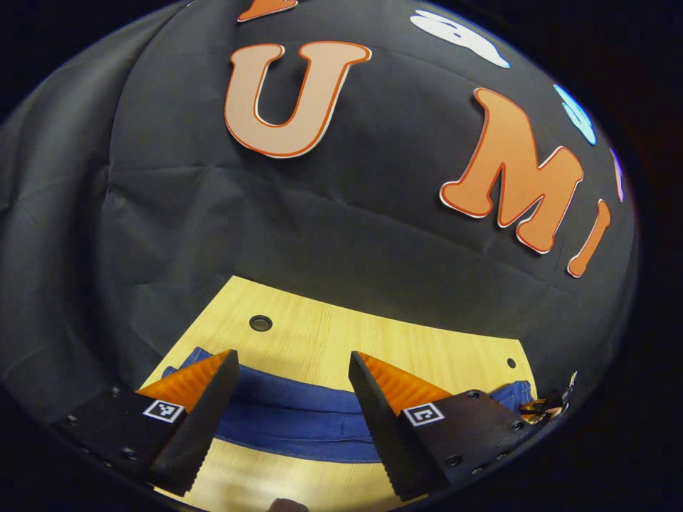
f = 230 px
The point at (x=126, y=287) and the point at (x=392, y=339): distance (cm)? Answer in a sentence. The point at (x=392, y=339) lies at a distance from the point at (x=126, y=287) of about 81.0 cm.
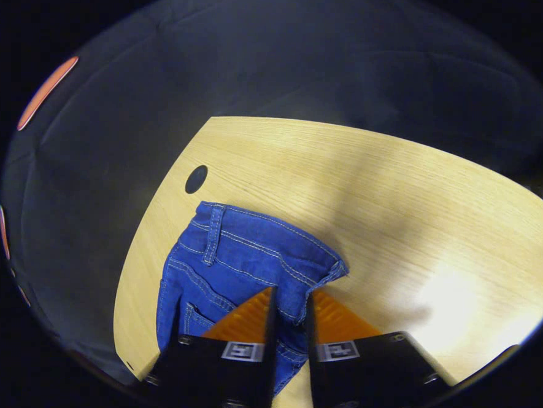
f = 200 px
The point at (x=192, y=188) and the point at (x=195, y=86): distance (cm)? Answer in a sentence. The point at (x=195, y=86) lies at a distance from the point at (x=192, y=188) of about 26.6 cm.
